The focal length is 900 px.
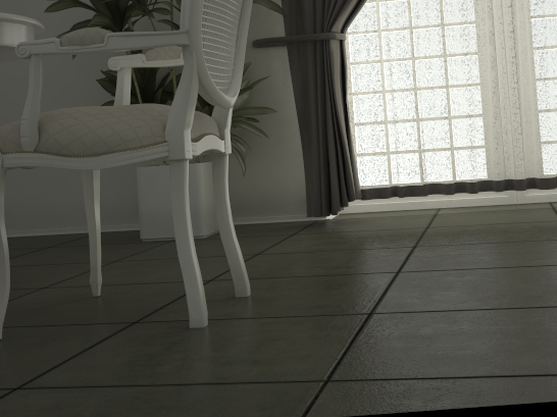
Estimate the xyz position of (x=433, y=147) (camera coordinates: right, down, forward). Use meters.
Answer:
(0.79, -0.31, 4.59)

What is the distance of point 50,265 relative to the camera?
376 centimetres

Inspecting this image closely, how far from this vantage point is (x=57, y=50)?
2.23 meters

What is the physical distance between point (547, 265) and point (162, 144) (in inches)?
49.6

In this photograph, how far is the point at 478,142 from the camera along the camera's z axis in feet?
14.9

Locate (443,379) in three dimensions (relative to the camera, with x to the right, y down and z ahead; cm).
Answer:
(29, 30, 164)

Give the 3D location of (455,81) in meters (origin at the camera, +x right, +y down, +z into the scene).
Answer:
(0.91, -0.65, 4.53)

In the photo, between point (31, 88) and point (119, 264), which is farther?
point (119, 264)

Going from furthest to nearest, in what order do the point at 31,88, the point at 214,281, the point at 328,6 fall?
the point at 328,6 → the point at 214,281 → the point at 31,88

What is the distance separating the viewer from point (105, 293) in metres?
2.94

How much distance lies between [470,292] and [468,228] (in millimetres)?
1458

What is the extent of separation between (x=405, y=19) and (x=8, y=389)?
320cm

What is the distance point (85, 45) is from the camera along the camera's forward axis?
86.9 inches

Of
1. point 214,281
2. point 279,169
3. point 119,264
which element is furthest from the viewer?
point 279,169

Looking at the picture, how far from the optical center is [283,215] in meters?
4.83

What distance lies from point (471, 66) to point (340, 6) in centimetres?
75

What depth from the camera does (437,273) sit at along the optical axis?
2779 mm

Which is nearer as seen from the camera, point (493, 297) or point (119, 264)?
point (493, 297)

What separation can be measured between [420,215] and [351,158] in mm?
480

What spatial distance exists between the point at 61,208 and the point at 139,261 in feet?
5.31

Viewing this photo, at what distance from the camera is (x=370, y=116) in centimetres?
462

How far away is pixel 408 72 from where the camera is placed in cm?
455
